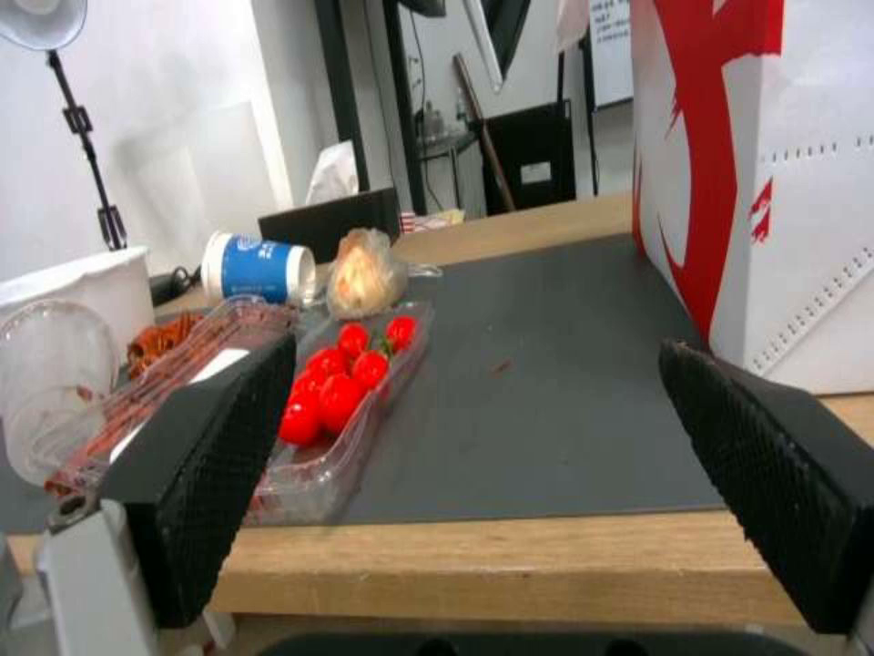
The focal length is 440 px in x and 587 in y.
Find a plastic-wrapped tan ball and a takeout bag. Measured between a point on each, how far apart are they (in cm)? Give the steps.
Plastic-wrapped tan ball: pixel (365, 271), depth ≈ 48.3 cm
Takeout bag: pixel (774, 165), depth ≈ 20.4 cm
Difference in the image plane ≈ 23.6 cm
Depth difference = 48.3 − 20.4 = 27.9 cm
Total distance = √(difference in the image plane² + depth difference²) = √(23.6² + 27.9²) = 36.5 cm
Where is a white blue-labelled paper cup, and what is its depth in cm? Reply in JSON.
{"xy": [259, 268], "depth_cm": 54.3}
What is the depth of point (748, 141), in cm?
21.1
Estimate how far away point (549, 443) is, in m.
0.25
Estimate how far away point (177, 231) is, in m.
0.94
